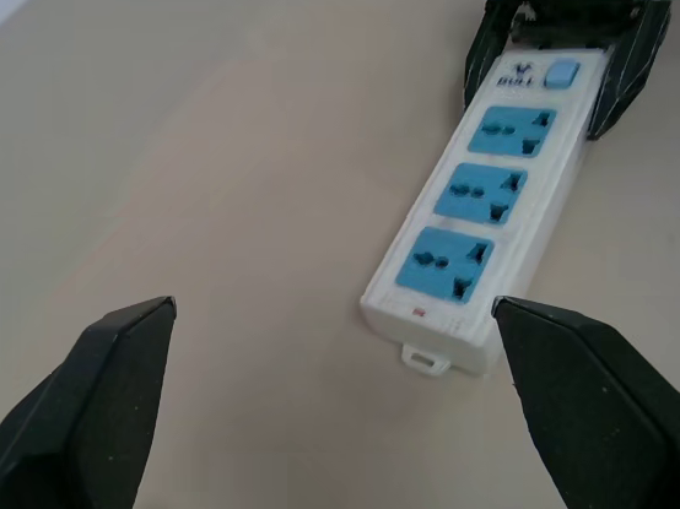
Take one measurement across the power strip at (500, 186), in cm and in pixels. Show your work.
Actual span ≈ 17.7 cm
Endpoints: (411, 366), (569, 50)
Span in the image = √((569 − 411)² + (366 − 50)²) = 353 px
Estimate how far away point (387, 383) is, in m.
0.221
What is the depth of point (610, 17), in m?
0.234
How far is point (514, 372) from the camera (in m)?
0.096
